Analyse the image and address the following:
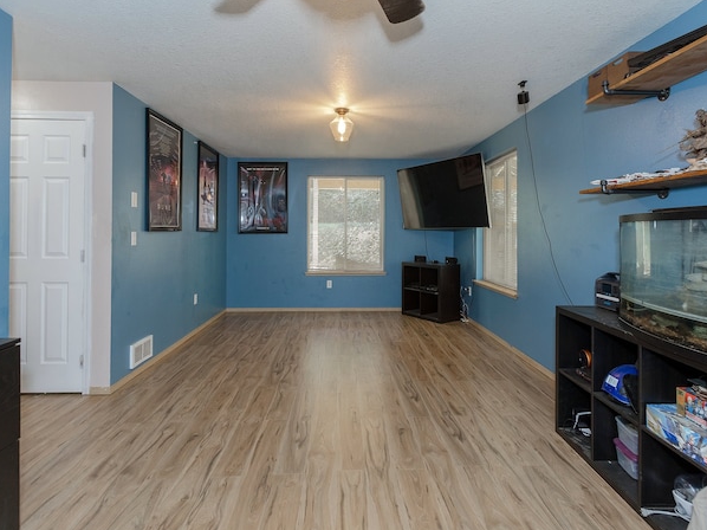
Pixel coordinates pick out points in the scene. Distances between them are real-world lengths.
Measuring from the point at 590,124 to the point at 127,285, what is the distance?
374 centimetres

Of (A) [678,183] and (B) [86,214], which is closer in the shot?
(A) [678,183]

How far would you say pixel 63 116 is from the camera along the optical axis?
9.62 feet

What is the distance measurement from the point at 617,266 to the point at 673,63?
1.19m

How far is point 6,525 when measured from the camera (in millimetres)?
1494

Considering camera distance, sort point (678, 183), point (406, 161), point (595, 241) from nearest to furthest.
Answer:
1. point (678, 183)
2. point (595, 241)
3. point (406, 161)

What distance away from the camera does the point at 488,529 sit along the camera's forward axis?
156cm

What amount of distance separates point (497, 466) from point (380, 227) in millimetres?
4514

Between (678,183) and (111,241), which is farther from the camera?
(111,241)

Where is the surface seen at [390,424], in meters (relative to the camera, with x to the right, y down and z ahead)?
(0.24, 1.00, 2.45)

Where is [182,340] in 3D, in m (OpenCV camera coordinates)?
(-1.90, 0.83, 4.36)

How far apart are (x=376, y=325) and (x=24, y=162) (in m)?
3.91

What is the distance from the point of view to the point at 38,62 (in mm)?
2595

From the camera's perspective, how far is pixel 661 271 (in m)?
1.58

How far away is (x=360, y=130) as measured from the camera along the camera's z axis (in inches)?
169

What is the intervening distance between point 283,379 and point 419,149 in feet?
11.8

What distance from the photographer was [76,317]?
2.98 m

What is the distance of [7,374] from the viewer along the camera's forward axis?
1.48 meters

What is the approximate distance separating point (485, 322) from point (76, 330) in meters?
4.15

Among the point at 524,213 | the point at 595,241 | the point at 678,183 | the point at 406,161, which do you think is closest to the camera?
the point at 678,183

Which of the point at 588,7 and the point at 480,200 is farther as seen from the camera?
the point at 480,200

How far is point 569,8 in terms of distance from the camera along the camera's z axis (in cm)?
191

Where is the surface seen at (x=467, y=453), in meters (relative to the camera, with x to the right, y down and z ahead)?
(0.62, 1.03, 2.10)
